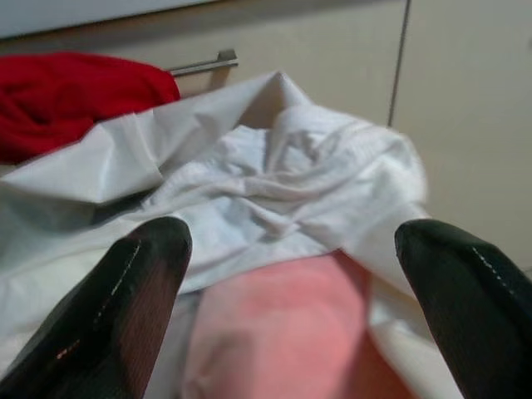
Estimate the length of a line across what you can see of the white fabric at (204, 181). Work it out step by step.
Physical size: about 13.3 cm
Endpoints: (196, 97), (214, 282)
Size in the image = sqrt((214 - 196)^2 + (282 - 97)^2) = 186 px
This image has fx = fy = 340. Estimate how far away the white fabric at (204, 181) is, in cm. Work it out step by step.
Depth = focal length * physical size / size in the image = 340 * 13.3 / 186 = 24.3 cm
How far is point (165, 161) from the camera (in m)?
0.244
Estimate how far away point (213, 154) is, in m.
0.241
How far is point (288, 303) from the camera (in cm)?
21.0
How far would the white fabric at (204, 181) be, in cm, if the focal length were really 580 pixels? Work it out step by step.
Depth = focal length * physical size / size in the image = 580 * 13.3 / 186 = 41.5 cm
